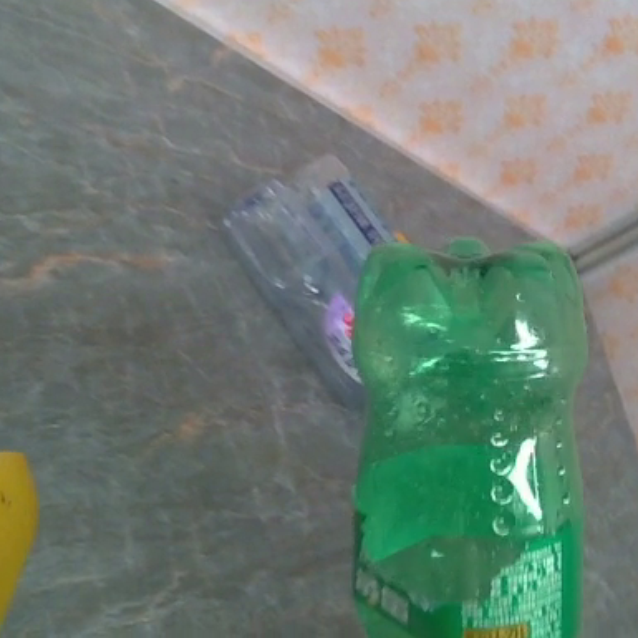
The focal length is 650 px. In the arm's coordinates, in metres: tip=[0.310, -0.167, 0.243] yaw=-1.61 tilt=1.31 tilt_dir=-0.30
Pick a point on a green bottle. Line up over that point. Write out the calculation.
Green bottle: pixel (471, 335)
Spot straight below the gripper: left of the image
Error right in the image ≈ 0.055 m
Error up in the image ≈ 0.057 m
Image right, in the arm's axes = (cos(yaw), sin(yaw)) = (cos(-1.61), sin(-1.61)) = (-0.039, -0.999)
Image up, in the arm's axes = (-sin(yaw), cos(yaw)) = (0.999, -0.039)
Move = error right × image right + error up × image up = 0.055 × (-0.039, -0.999) + 0.057 × (0.999, -0.039) = (0.055, -0.057) m
New position = tip + move = (0.310, -0.167) + (0.055, -0.057) = (0.365, -0.224) m
Distance to move = √(0.055² + (-0.057)²) = 0.079 m
Lined up before the move (within 0.02 m)? 0.079 ≥ 0.02, so no
